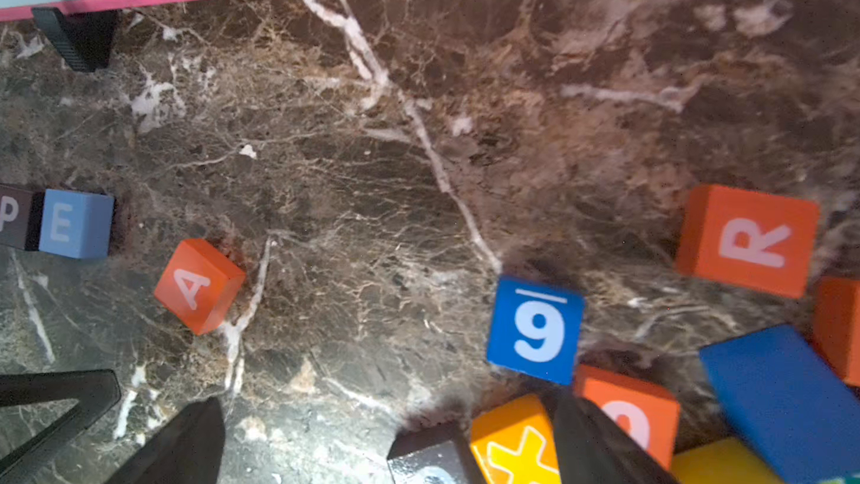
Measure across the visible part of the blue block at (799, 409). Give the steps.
Actual span ~ 3.4 cm
Edges: (755, 450), (836, 376)
Apparent span = sqrt((836 - 755)**2 + (450 - 376)**2) = 110 px
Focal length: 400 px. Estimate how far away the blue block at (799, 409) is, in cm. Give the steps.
Depth = focal length * actual span / apparent span = 400 * 3.4 / 110 = 12.4 cm
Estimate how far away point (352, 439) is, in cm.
17.4
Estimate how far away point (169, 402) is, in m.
0.198
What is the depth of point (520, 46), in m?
0.163
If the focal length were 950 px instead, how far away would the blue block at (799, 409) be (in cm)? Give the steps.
Depth = focal length * actual span / apparent span = 950 * 3.4 / 110 = 29.4 cm
